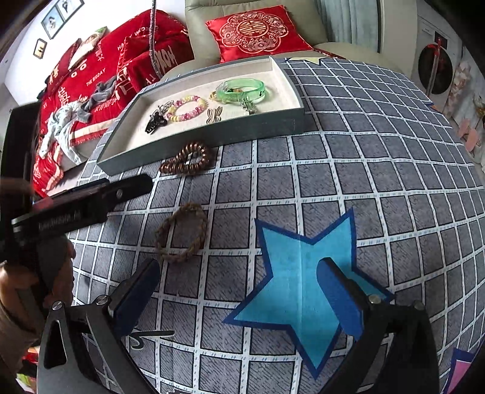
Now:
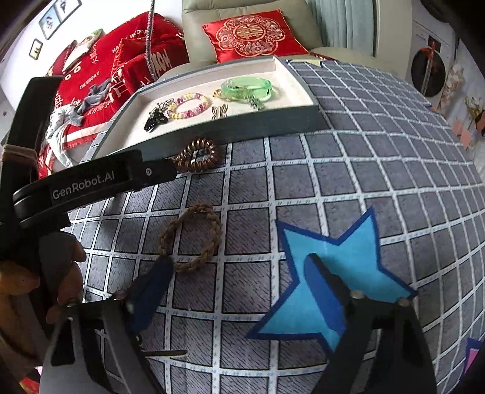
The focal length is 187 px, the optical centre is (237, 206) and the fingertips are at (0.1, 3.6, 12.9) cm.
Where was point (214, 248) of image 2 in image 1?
[200, 243]
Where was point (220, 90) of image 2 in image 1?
[216, 93]
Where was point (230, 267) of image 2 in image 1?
[213, 260]
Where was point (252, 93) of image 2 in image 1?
[246, 95]
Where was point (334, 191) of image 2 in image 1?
[314, 192]
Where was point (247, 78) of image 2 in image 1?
[243, 80]
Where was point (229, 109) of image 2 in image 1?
[223, 111]
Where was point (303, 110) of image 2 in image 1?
[290, 113]
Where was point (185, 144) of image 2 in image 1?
[180, 147]
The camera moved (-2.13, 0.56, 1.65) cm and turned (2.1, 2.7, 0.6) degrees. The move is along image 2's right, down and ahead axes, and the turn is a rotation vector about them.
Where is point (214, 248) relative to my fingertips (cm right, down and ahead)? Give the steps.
In image 1: (200, 243)
Lens distortion: small
Without the rotation = (200, 243) rotated by (-2.1, -2.7, -0.6) degrees = (191, 251)
Disparity in x = 191 − 214 = -23 px
Pixels from centre = 191 − 237 = -46 px
Depth = (focal length × move right − pixels from centre × move ahead) ÷ disparity = (187 × (-2.13) − (-46) × 1.65) ÷ (-23) = (-398.31 − (-75.9)) ÷ (-23) = -322.41 ÷ (-23) = 14.0 cm
Right of the camera = (x − centre x) × depth ÷ focal length = (214 − 237) × 14.0 ÷ 187 = -1.7 cm
Down from the camera = (y − centre y) × depth ÷ focal length = (248 − 206) × 14.0 ÷ 187 = 3.1 cm
From the fingertips = (right, down, depth) − fingertips = (-1.7, 3.1, 14.0) − (0.1, 3.6, 12.9) = (-1.8, -0.5, 1.1) cm
Between the fingers? maybe
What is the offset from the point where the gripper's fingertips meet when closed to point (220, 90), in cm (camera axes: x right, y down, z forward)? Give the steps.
In image 1: (216, 93)
Lens distortion: significant, but it mostly cancels in the depth
Without the rotation = (216, 93) rotated by (-2.1, -2.7, -0.6) degrees = (206, 102)
Disparity in x = 206 − 220 = -14 px
Pixels from centre = 206 − 237 = -31 px
Depth = (focal length × move right − pixels from centre × move ahead) ÷ disparity = (187 × (-2.13) − (-31) × 1.65) ÷ (-14) = (-398.31 − (-51.15)) ÷ (-14) = -347.16 ÷ (-14) = 24.8 cm
Right of the camera ≈ -2.6 cm
Down from the camera ≈ -18.0 cm
From the fingertips = (right, down, depth) − fingertips = (-2.6, -18.0, 24.8) − (0.1, 3.6, 12.9) = (-2.7, -21.6, 11.9) cm
Between the fingers? no
